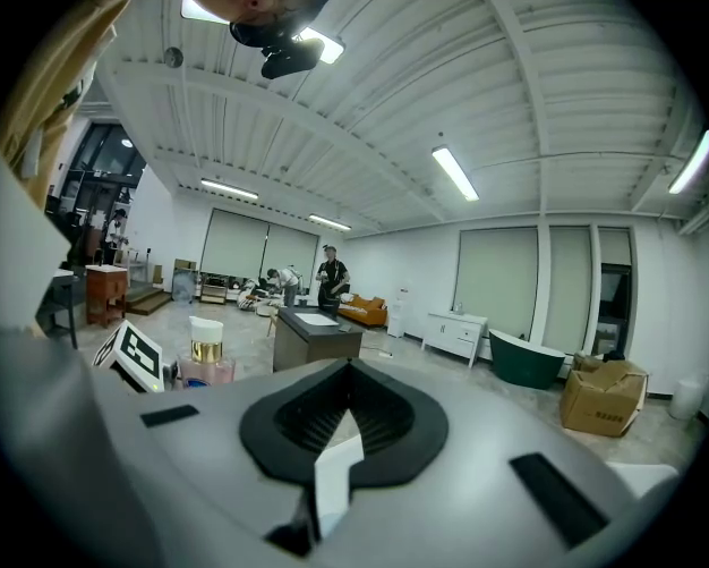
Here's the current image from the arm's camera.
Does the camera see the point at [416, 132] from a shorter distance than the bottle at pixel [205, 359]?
Nope.
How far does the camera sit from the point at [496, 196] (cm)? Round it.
Its depth is about 211 centimeters.
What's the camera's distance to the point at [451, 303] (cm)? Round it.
Maybe 312 centimeters.
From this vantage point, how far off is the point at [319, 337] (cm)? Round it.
Looks like 106 centimeters.
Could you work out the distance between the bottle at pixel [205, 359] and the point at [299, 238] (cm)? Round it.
Best guess: 531 centimeters.
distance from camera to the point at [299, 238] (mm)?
5011 millimeters from the camera.
